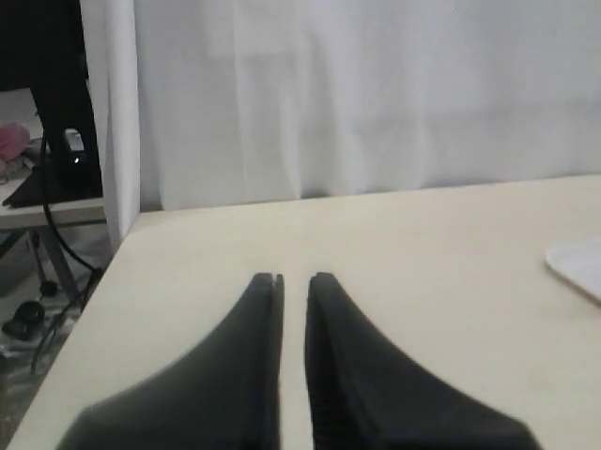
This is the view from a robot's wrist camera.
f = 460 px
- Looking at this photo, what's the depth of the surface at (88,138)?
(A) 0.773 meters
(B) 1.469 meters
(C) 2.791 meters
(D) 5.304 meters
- (A) 0.773 meters
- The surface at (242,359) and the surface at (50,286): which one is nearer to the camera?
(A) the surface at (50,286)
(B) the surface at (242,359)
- (B) the surface at (242,359)
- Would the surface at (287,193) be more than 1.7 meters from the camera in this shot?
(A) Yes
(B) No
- (B) No
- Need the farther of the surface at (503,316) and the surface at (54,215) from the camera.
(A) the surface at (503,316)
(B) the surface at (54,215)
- (B) the surface at (54,215)
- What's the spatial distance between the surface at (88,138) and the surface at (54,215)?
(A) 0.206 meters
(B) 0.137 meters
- (B) 0.137 meters
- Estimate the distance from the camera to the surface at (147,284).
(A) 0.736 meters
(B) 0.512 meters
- (B) 0.512 meters
